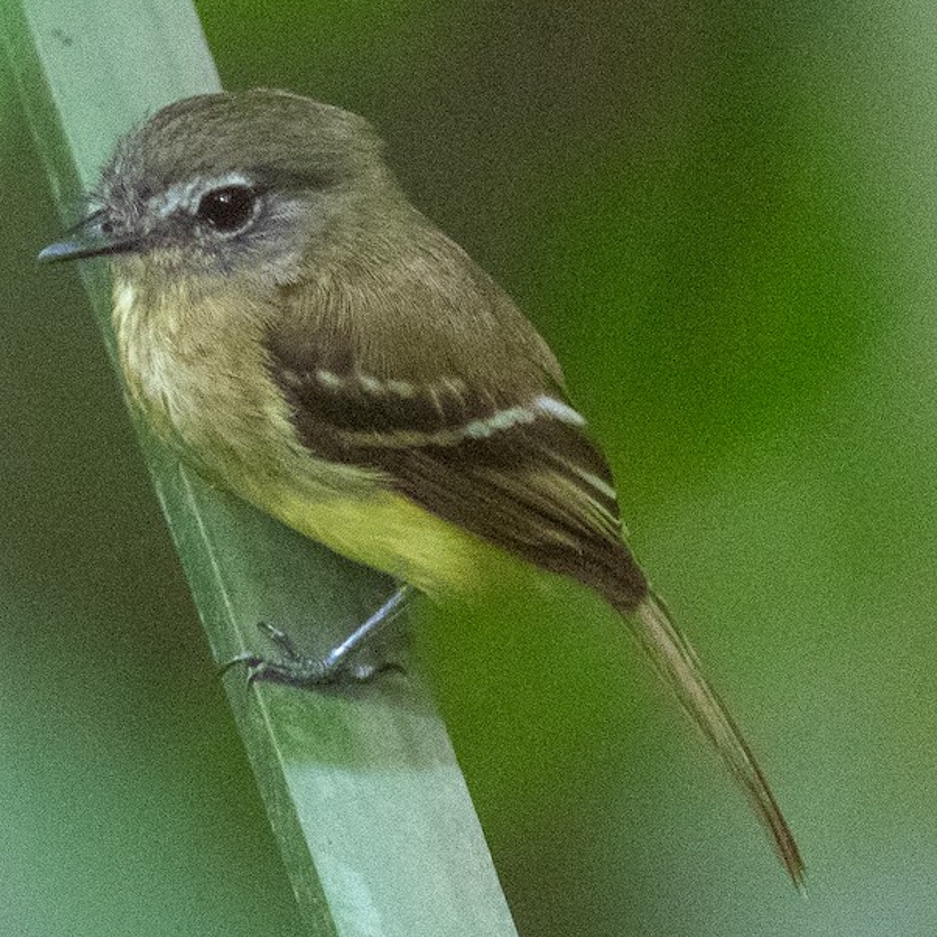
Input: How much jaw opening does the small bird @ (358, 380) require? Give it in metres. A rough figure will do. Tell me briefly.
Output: The physical width of the small bird @ (358, 380) comes out to 0.05 m.
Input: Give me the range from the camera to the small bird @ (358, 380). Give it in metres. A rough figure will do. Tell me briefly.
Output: The depth of the small bird @ (358, 380) is 0.29 m.
